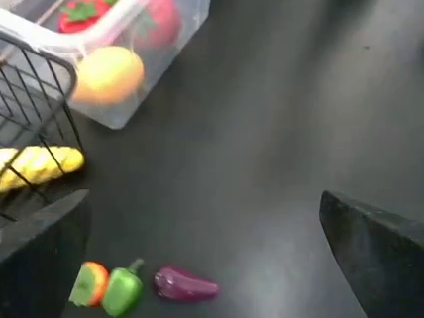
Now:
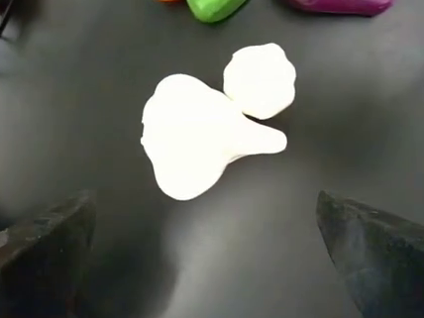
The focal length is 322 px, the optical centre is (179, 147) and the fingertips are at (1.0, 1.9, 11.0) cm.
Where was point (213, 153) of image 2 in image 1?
out of view
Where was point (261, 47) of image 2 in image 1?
out of view
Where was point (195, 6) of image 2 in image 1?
[107, 308]
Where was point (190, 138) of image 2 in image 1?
out of view
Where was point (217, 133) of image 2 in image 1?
out of view
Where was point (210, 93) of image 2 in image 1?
out of view
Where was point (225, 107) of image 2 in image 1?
out of view
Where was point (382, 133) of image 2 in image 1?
out of view
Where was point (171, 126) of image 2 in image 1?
out of view
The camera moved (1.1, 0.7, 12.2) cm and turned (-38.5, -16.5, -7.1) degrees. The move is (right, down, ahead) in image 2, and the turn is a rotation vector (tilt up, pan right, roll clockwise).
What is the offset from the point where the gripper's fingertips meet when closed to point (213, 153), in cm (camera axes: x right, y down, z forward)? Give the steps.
Same point in image 1: out of view, so can't triangulate
Estimated depth ≈ 15.3 cm
Right of the camera = (x - centre x) · depth / focal length = (213 - 179) · 15.3 / 322 = 1.6 cm
Down from the camera = (y - centre y) · depth / focal length = (153 - 147) · 15.3 / 322 = 0.3 cm
From the fingertips = (right, down, depth) - fingertips = (1.6, 0.3, 15.3) - (1.0, 1.9, 11.0) = (0.6, -1.6, 4.3) cm
Between the fingers? no
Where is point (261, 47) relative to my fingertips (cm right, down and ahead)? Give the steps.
Same point in image 1: out of view, so can't triangulate
Estimated depth ≈ 15.9 cm
Right of the camera = (x - centre x) · depth / focal length = (261 - 179) · 15.9 / 322 = 4.0 cm
Down from the camera = (y - centre y) · depth / focal length = (47 - 147) · 15.9 / 322 = -4.9 cm
From the fingertips = (right, down, depth) - fingertips = (4.0, -4.9, 15.9) - (1.0, 1.9, 11.0) = (3.0, -6.8, 4.9) cm
Between the fingers? no
